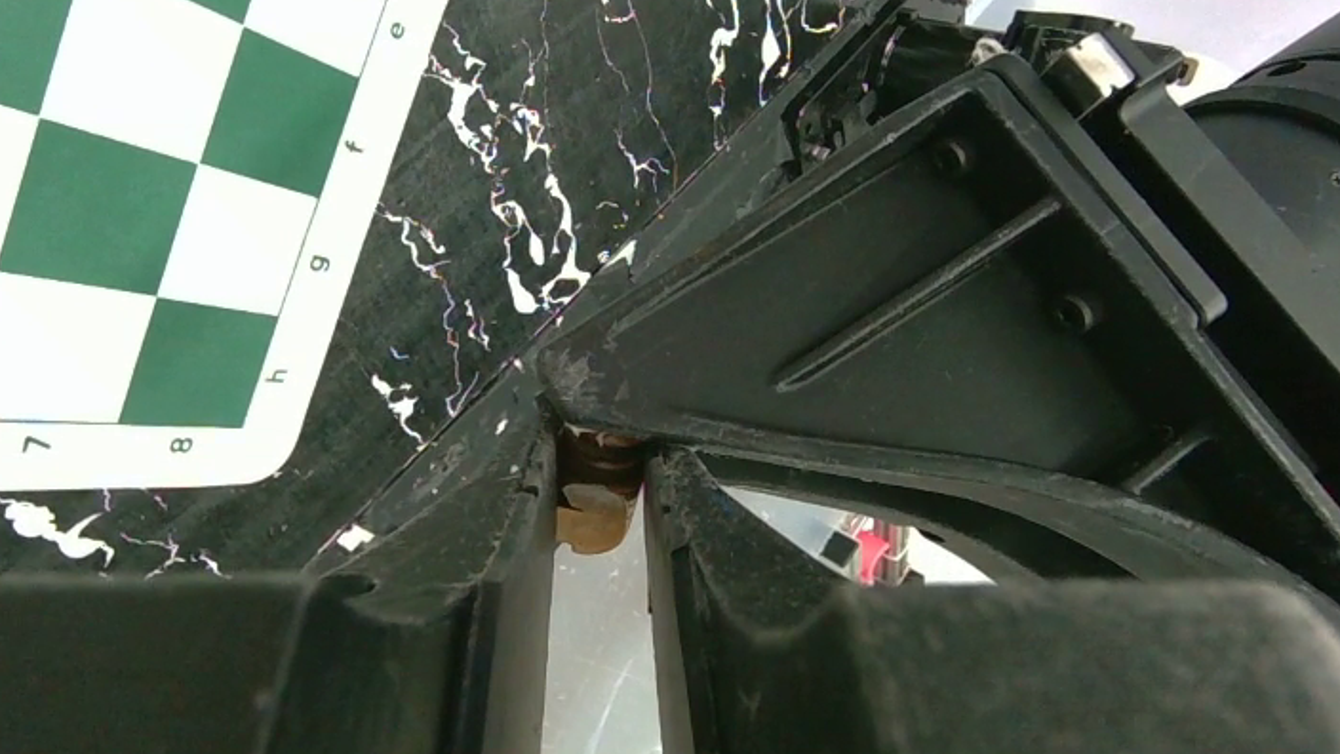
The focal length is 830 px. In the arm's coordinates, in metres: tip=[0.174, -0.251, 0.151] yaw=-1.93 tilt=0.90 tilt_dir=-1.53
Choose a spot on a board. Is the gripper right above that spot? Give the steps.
Board: pixel (124, 37)
Spot straight below the gripper: (229, 219)
Error right in the picture ≈ -0.014 m
Error up in the picture ≈ 0.050 m
Picture right, in the arm's axes = (cos(yaw), sin(yaw)) = (cos(-1.93), sin(-1.93)) = (-0.352, -0.936)
Picture up, in the arm's axes = (-sin(yaw), cos(yaw)) = (0.936, -0.352)
Move = error right * picture right + error up * picture up = -0.014 * (-0.352, -0.936) + 0.050 * (0.936, -0.352) = (0.052, -0.004) m
Target = tip + move = (0.174, -0.251) + (0.052, -0.004) = (0.226, -0.255) m
Length of the move = sqrt(0.052^2 + (-0.004)^2) = 0.052 m
Lined up (within 0.02 m)? 0.052 >= 0.02, so no
